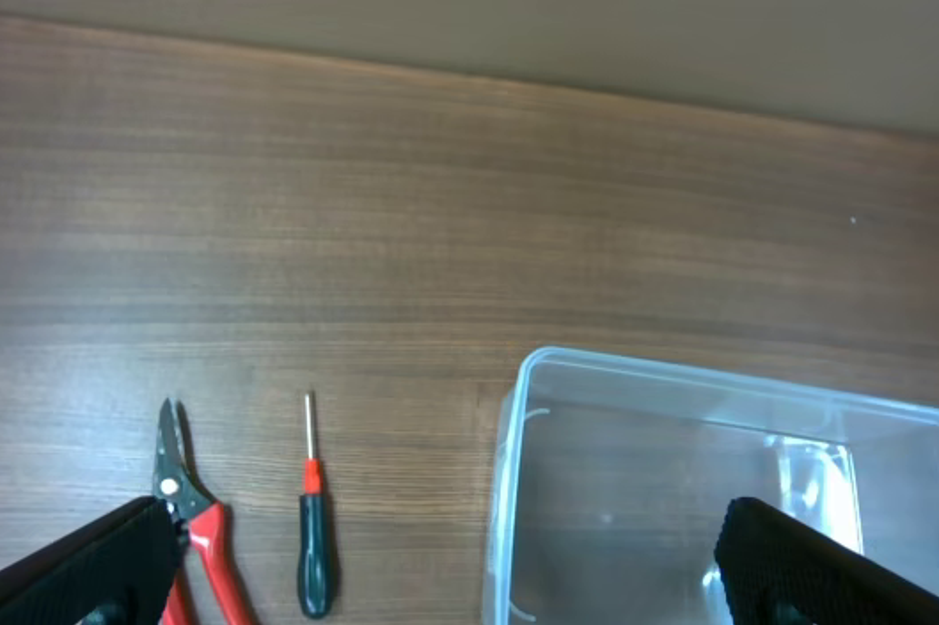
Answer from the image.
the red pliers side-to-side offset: Left by 16.5 centimeters.
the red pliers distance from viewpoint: 37.0 centimeters.
